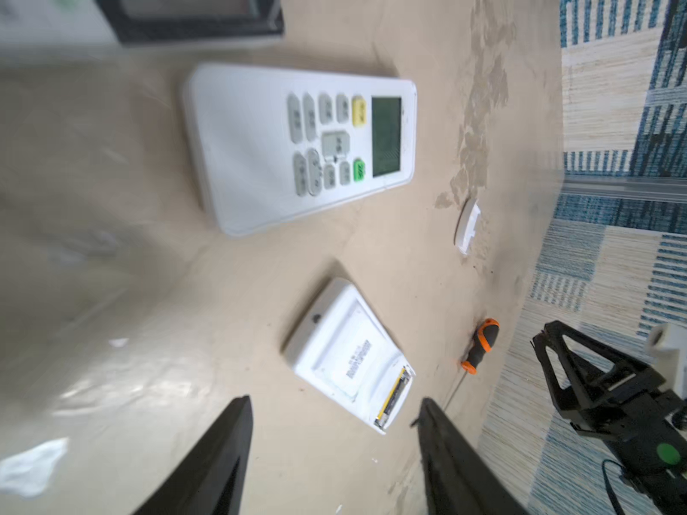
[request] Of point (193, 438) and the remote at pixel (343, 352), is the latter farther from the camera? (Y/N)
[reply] Y.
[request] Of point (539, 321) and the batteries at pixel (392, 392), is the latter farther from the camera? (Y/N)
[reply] N.
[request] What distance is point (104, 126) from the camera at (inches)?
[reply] The depth is 3.3 in.
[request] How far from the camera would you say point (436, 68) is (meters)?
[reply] It's roughly 0.208 m from the lens.
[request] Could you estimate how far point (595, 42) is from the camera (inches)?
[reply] 17.4 in from the camera.
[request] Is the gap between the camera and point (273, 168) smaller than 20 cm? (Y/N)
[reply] Y.
